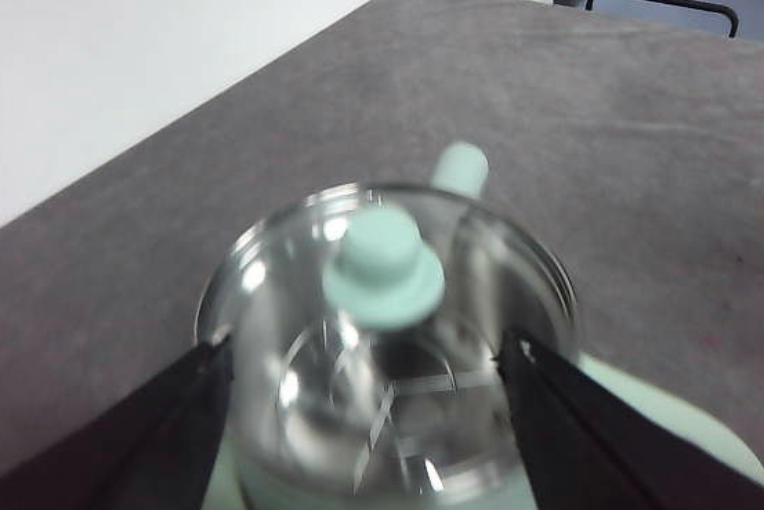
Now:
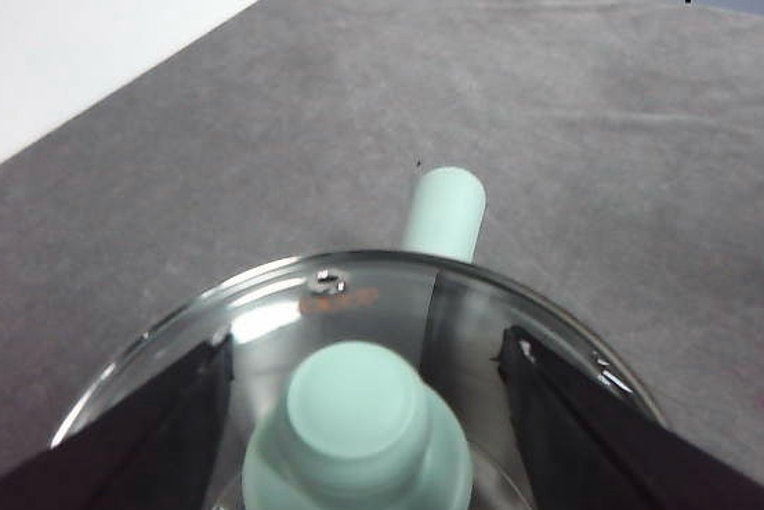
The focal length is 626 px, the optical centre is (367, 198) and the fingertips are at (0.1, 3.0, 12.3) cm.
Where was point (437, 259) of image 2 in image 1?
[445, 192]
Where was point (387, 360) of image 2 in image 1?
[400, 217]
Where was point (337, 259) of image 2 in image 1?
[380, 186]
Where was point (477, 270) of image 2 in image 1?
[472, 201]
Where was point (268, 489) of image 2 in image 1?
[335, 279]
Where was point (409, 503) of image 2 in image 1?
[406, 287]
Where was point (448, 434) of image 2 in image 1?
[432, 263]
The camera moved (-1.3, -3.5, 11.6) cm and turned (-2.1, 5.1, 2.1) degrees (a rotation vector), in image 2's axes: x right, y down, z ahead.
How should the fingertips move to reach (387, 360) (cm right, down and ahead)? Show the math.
Match in image 1: (400, 217)
Lens distortion: small
With the camera's turn undone = (400, 217) rotated by (2.1, -5.1, -2.1) degrees = (344, 194)
Parallax in y = 194 − 360 = -166 px
Pixels from centre = 194 − 198 = -4 px
Depth = (focal length × move down − pixels from centre × move ahead) / parallax = (626 × (-3.5) − (-4) × 11.6) / (-166) = (-2191 − (-46.4)) / (-166) = -2144.6 / (-166) = 12.9 cm
Right of the camera = (x − centre x) × depth / focal length = (387 − 367) × 12.9 / 626 = 0.4 cm
Down from the camera = (y − centre y) × depth / focal length = (360 − 198) × 12.9 / 626 = 3.3 cm
From the fingertips = (right, down, depth) − fingertips = (0.4, 3.3, 12.9) − (0.1, 3.0, 12.3) = (0.3, 0.3, 0.6) cm
Between the fingers? yes
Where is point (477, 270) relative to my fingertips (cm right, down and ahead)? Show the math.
Match in image 1: (472, 201)
Lens distortion: small
With the camera's turn undone = (472, 201) rotated by (2.1, -5.1, -2.1) degrees = (415, 175)
Parallax in y = 175 − 270 = -95 px
Pixels from centre = 175 − 198 = -23 px
Depth = (focal length × move down − pixels from centre × move ahead) / parallax = (626 × (-3.5) − (-23) × 11.6) / (-95) = (-2191 − (-266.8)) / (-95) = -1924.2 / (-95) = 20.3 cm
Right of the camera = (x − centre x) × depth / focal length = (477 − 367) × 20.3 / 626 = 3.6 cm
Down from the camera = (y − centre y) × depth / focal length = (270 − 198) × 20.3 / 626 = 2.3 cm
From the fingertips = (right, down, depth) − fingertips = (3.6, 2.3, 20.3) − (0.1, 3.0, 12.3) = (3.5, -0.7, 8.0) cm
Between the fingers? no
